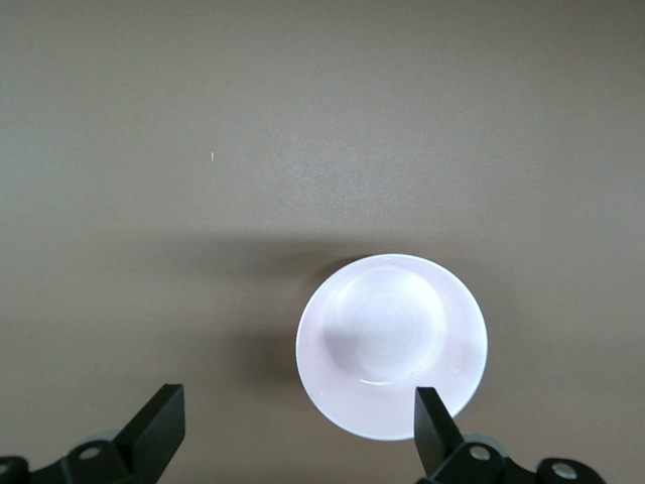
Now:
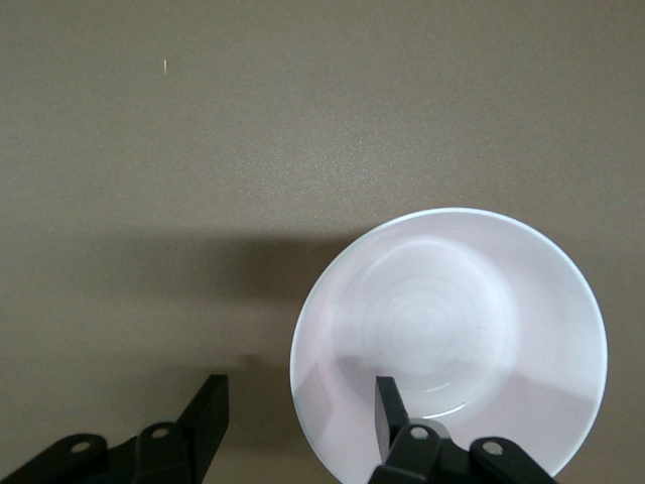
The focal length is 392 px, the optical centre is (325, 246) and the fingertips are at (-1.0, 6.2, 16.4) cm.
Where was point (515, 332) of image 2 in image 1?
[442, 325]
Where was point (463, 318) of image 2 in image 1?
[410, 317]
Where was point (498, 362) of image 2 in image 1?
[433, 346]
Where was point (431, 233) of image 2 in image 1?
[387, 262]
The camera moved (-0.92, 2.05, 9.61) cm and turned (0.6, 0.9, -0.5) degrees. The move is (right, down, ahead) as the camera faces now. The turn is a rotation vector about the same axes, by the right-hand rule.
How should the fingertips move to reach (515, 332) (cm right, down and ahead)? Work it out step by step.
Same point in image 1: (442, 325)
Lens distortion: small
Without the rotation = (442, 325) rotated by (-0.6, -0.9, 0.5) degrees = (435, 330)
Parallax in x = 435 - 515 = -80 px
Pixels from centre = 435 - 325 = 110 px
Depth = (focal length · move right - pixels from centre · move ahead) / parallax = (392 · (-0.92) - 110 · 9.61) / (-80) = (-360.64 - 1057.1) / (-80) = -1417.74 / (-80) = 17.7 cm
Right of the camera = (x - centre x) · depth / focal length = (515 - 325) · 17.7 / 392 = 8.6 cm
Down from the camera = (y - centre y) · depth / focal length = (332 - 246) · 17.7 / 392 = 3.9 cm
From the fingertips = (right, down, depth) - fingertips = (8.6, 3.9, 17.7) - (-1.0, 6.2, 16.4) = (9.6, -2.3, 1.3) cm
Between the fingers? no
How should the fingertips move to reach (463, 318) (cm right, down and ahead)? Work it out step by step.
Same point in image 1: (410, 317)
Lens distortion: small
Without the rotation = (410, 317) rotated by (-0.6, -0.9, 0.5) degrees = (403, 322)
Parallax in x = 403 - 463 = -60 px
Pixels from centre = 403 - 325 = 78 px
Depth = (focal length · move right - pixels from centre · move ahead) / parallax = (392 · (-0.92) - 78 · 9.61) / (-60) = (-360.64 - 749.58) / (-60) = -1110.22 / (-60) = 18.5 cm
Right of the camera = (x - centre x) · depth / focal length = (463 - 325) · 18.5 / 392 = 6.5 cm
Down from the camera = (y - centre y) · depth / focal length = (318 - 246) · 18.5 / 392 = 3.4 cm
From the fingertips = (right, down, depth) - fingertips = (6.5, 3.4, 18.5) - (-1.0, 6.2, 16.4) = (7.5, -2.8, 2.1) cm
Between the fingers? no
